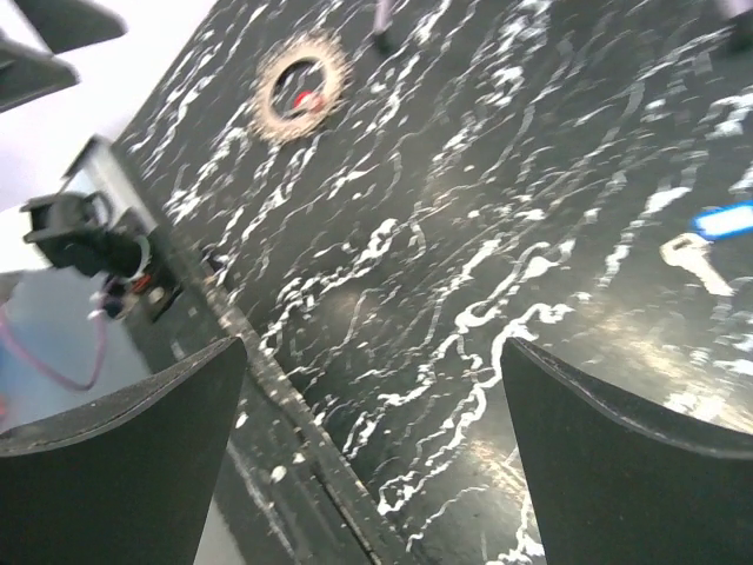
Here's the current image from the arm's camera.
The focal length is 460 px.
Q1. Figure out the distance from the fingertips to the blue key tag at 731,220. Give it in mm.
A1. 327 millimeters

